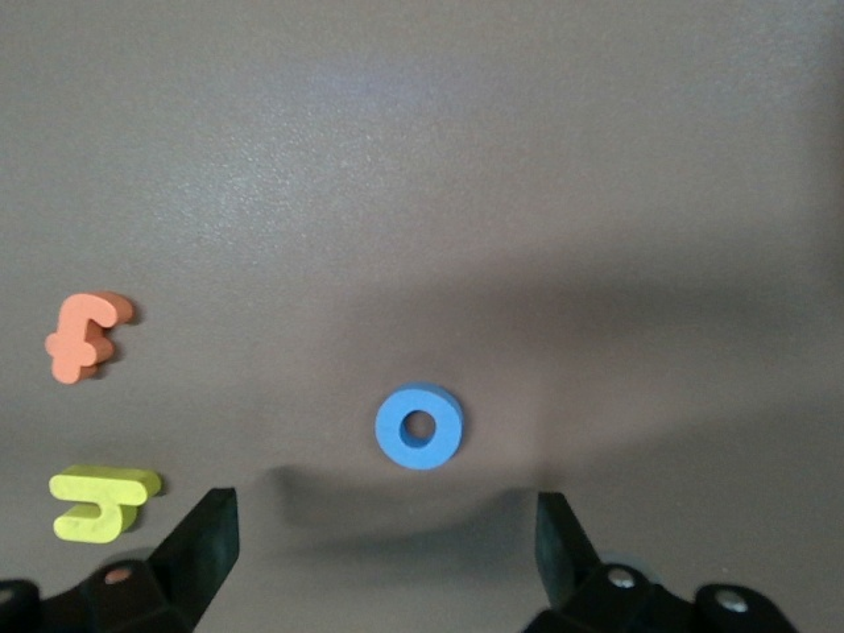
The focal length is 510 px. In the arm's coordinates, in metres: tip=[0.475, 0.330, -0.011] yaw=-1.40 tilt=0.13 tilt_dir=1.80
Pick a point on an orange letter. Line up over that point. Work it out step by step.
Orange letter: pixel (77, 346)
Where the gripper would land: (391, 504)
Offset right in the image: about -0.093 m
Offset up in the image: about 0.054 m
Image right, in the arm's axes = (cos(yaw), sin(yaw)) = (cos(-1.40), sin(-1.40)) = (0.170, -0.985)
Image up, in the arm's axes = (-sin(yaw), cos(yaw)) = (0.985, 0.170)
Move = offset right * image right + offset up * image up = -0.093 * (0.170, -0.985) + 0.054 * (0.985, 0.170) = (0.037, 0.101) m
Goal = tip + move = (0.475, 0.330) + (0.037, 0.101) = (0.512, 0.431) m
Length of the move = sqrt(0.037^2 + 0.101^2) = 0.108 m
Lined up already (within 0.02 m)? 0.108 >= 0.02, so no
